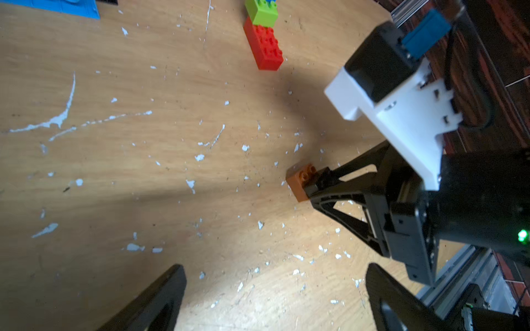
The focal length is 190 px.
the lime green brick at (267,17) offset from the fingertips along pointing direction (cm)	23.3
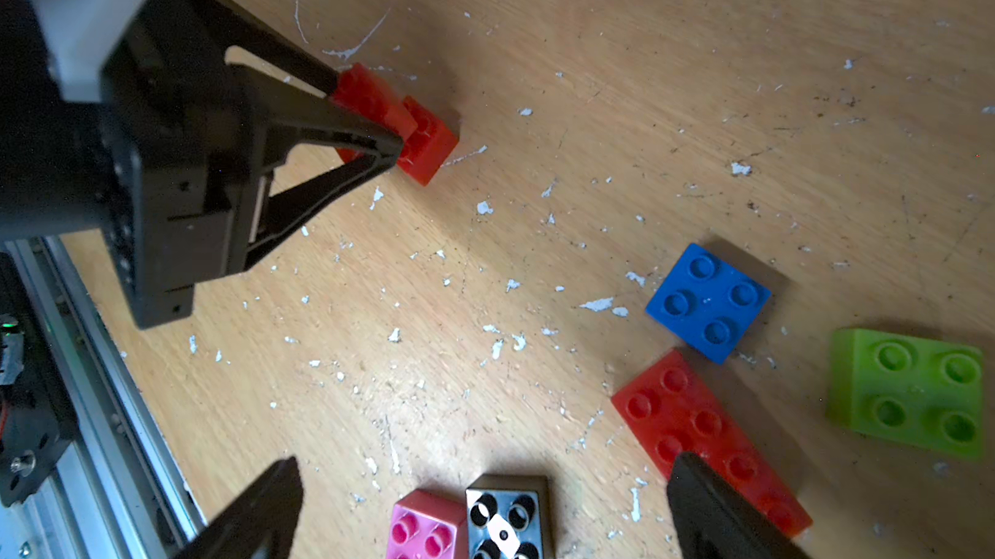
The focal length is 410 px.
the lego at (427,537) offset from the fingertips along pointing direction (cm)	3.9
